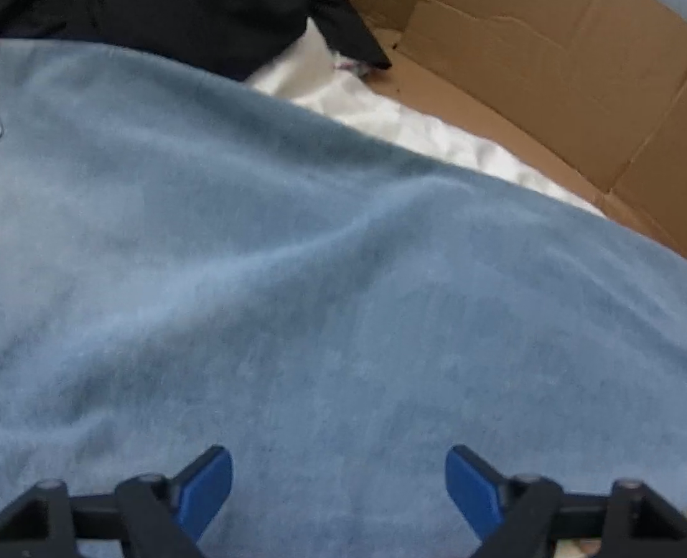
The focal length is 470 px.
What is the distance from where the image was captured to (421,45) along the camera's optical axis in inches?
20.30

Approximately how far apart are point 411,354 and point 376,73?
14.42 inches

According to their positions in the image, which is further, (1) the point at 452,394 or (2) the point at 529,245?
(2) the point at 529,245

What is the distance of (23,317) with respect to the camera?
174 mm

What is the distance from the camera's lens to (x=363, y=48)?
0.45 m

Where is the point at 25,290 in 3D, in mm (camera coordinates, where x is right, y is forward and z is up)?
(-149, 182, 0)

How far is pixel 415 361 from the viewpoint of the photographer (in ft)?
0.74

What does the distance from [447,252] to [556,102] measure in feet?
1.01

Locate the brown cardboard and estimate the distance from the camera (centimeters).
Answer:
(623,94), 39.5 centimeters

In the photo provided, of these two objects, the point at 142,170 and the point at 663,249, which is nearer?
the point at 142,170

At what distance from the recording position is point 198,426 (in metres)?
0.18

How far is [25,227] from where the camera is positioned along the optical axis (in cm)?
20.1

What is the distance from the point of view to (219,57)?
0.29 metres

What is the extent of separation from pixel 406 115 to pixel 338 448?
0.933ft

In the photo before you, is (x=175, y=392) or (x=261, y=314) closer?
(x=175, y=392)

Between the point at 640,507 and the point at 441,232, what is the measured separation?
0.22m

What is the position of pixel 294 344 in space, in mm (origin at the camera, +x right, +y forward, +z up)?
(-22, 211, -30)

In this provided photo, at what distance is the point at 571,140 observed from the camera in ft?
1.50
